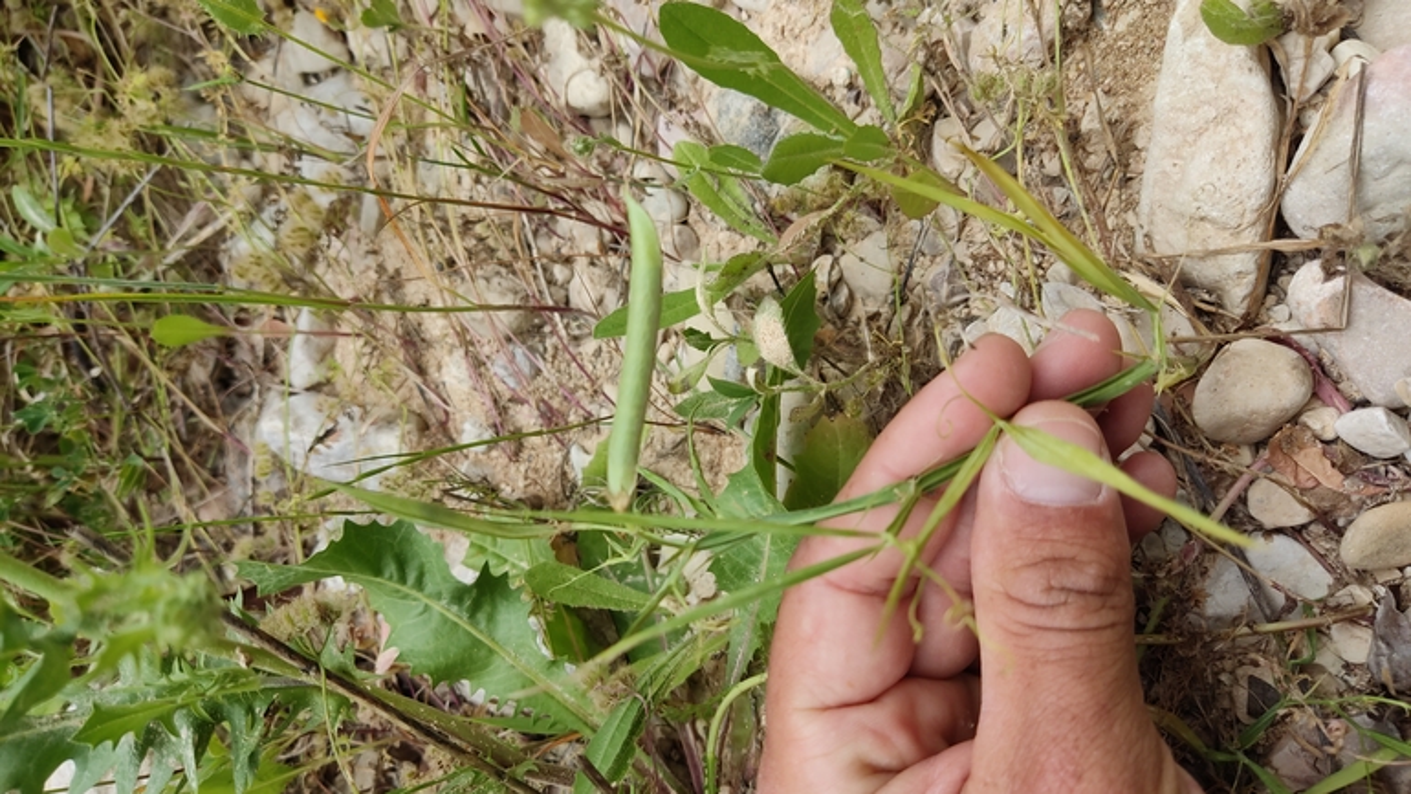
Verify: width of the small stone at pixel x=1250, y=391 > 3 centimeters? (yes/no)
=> No.
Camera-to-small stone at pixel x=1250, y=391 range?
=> 20.6 centimeters.
